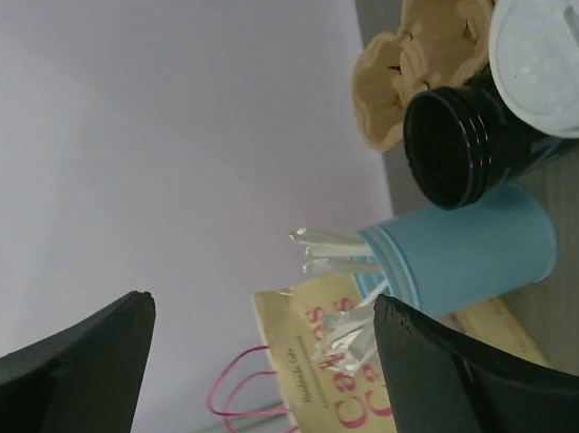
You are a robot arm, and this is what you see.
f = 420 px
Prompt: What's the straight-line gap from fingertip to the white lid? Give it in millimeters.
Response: around 165 millimeters

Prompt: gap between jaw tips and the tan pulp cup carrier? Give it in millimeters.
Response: around 305 millimeters

